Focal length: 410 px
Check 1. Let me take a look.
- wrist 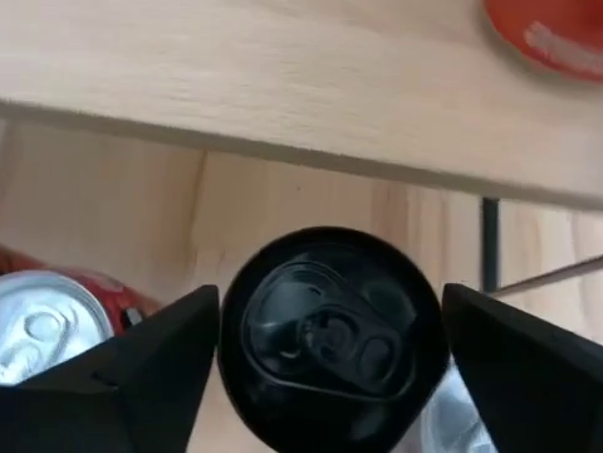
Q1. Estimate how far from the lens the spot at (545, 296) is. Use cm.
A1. 26.3

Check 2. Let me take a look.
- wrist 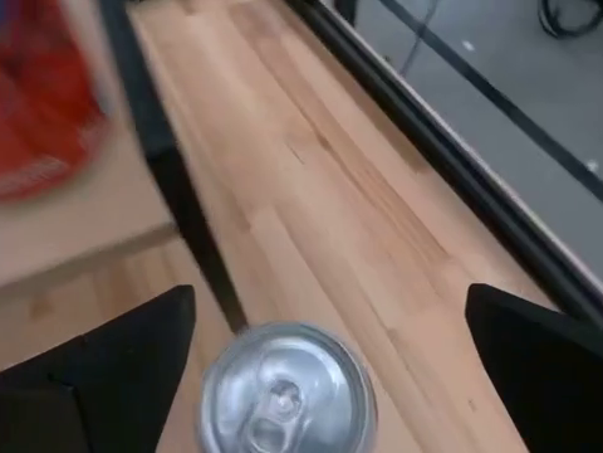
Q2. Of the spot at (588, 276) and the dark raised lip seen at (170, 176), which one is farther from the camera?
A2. spot at (588, 276)

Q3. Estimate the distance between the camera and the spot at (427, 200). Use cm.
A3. 32.2

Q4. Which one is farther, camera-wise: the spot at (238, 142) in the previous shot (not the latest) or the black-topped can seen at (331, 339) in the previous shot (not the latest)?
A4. spot at (238, 142) in the previous shot (not the latest)

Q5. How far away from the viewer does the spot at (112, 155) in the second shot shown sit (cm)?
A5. 16.0

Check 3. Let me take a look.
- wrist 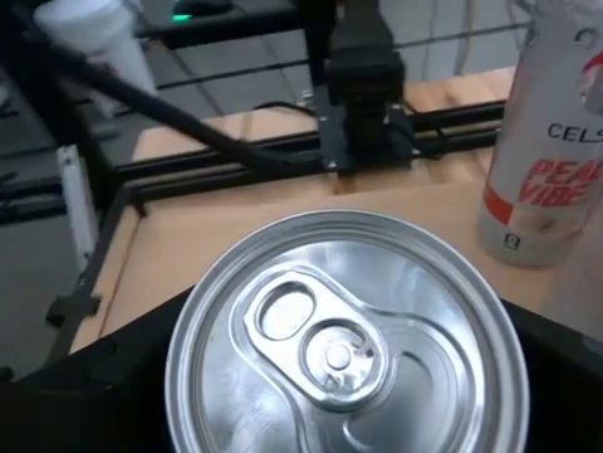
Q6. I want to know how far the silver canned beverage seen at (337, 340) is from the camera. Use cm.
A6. 7.1

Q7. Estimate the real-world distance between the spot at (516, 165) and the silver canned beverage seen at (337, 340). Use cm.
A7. 18.7

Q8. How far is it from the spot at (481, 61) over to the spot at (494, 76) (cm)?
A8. 187.9

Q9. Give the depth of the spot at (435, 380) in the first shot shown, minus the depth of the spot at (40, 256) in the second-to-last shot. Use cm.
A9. -3.8

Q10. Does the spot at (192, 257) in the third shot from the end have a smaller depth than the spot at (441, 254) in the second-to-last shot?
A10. Yes

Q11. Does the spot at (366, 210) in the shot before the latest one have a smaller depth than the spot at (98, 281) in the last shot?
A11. Yes

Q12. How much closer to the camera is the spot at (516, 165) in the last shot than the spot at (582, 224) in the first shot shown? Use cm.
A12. 6.6

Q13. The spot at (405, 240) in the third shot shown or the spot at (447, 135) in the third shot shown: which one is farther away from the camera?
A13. spot at (447, 135) in the third shot shown

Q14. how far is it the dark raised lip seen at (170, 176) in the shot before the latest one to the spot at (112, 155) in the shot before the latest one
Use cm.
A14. 5.4

